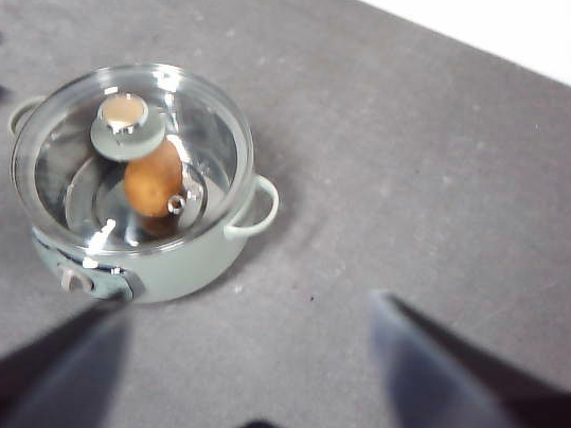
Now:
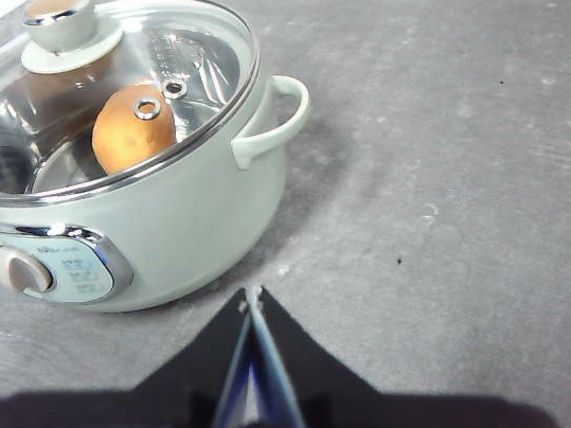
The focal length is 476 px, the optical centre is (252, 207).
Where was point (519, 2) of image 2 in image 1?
[455, 97]
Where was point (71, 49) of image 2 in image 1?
[130, 142]
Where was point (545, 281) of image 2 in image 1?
[391, 331]
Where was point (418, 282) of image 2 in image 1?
[320, 316]
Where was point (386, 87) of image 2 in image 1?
[338, 152]
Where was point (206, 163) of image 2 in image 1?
[206, 240]
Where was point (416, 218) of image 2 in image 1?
[330, 270]
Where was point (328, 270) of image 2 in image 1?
[267, 295]
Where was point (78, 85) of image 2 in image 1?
hidden
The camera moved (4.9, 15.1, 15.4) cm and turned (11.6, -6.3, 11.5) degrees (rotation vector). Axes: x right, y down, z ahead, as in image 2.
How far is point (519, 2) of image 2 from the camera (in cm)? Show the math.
Same point in image 1: (455, 97)
Lens distortion: small
Corrected for the turn = (455, 97) rotated by (-11.6, 6.3, -11.5) degrees = (494, 148)
Disparity in y = 148 − 2 = 146 px
Pixels from centre = 148 − 207 = -59 px
Depth = (focal length × move down − pixels from centre × move ahead) ÷ disparity = (476 × 15.1 − (-59) × 15.4) ÷ 146 = (7187.6 − (-908.6)) ÷ 146 = 8096.2 ÷ 146 = 55.5 cm
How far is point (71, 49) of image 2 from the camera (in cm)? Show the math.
Same point in image 1: (130, 142)
Lens distortion: small
Corrected for the turn = (130, 142) rotated by (-11.6, 6.3, -11.5) degrees = (184, 258)
Disparity in y = 258 − 49 = 209 px
Pixels from centre = 258 − 207 = 51 px
Depth = (focal length × move down − pixels from centre × move ahead) ÷ disparity = (476 × 15.1 − 51 × 15.4) ÷ 209 = (7187.6 − 785.4) ÷ 209 = 6402.2 ÷ 209 = 30.6 cm
